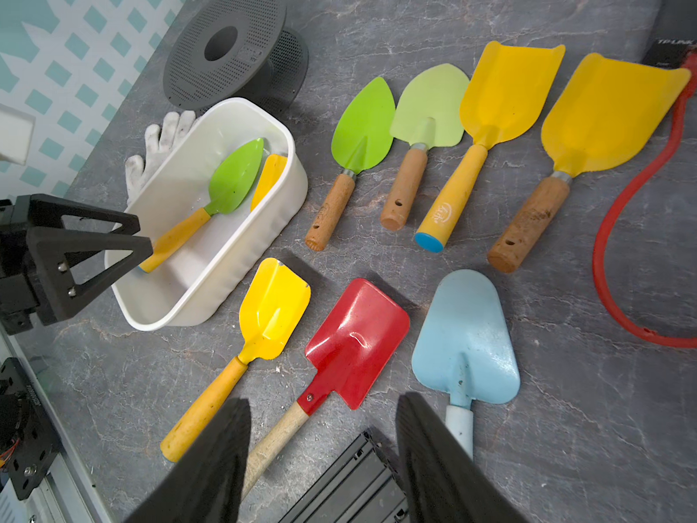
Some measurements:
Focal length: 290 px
Input: whether the spot at column 506, row 244 is farther from the viewer than the spot at column 250, row 218
Write 1 for yes and 0 for no.
Output: 0
Input: whether the bench at column 590, row 407 is farther from the viewer than the spot at column 574, row 42
Write 1 for yes and 0 for no.
Output: 0
Input: whether the spot at column 517, row 405 is farther from the viewer than the spot at column 257, row 118
Write 1 for yes and 0 for no.
Output: 0
Input: whether the spot at column 594, row 336 is farther from the viewer than the spot at column 394, row 120
Write 1 for yes and 0 for no.
Output: 0
